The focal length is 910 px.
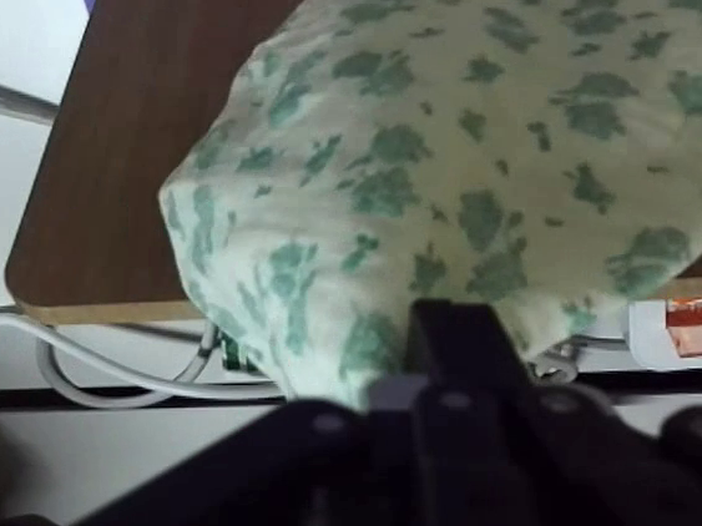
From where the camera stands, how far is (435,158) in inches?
7.69

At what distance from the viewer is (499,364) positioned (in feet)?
0.472

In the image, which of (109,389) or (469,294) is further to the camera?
(109,389)

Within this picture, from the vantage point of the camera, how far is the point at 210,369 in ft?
1.955

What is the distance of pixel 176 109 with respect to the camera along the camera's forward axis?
1.110ft

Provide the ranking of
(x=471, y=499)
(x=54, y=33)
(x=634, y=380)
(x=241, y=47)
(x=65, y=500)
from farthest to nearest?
(x=65, y=500) > (x=634, y=380) > (x=54, y=33) > (x=241, y=47) > (x=471, y=499)

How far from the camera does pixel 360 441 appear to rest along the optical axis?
121mm

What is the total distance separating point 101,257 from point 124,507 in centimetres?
20.2

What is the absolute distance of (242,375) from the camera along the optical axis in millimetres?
598

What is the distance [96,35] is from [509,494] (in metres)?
0.325

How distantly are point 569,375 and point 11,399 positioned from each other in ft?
1.238

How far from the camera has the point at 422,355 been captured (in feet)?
0.501

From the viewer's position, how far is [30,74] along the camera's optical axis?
51.1 cm

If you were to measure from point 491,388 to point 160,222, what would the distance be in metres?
0.186

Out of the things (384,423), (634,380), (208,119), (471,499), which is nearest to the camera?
(471,499)

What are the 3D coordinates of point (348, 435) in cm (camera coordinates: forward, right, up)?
(11.9, 0.0, -2.2)

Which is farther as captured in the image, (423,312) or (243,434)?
(423,312)

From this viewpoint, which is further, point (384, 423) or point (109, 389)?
point (109, 389)

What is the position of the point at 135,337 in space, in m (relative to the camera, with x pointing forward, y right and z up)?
(0.590, -0.141, -0.049)

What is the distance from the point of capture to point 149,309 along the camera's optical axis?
11.00 inches

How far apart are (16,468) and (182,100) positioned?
424 mm

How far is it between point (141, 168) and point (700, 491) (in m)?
0.250

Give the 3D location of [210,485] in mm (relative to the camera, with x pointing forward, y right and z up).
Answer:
(106, -16, -26)
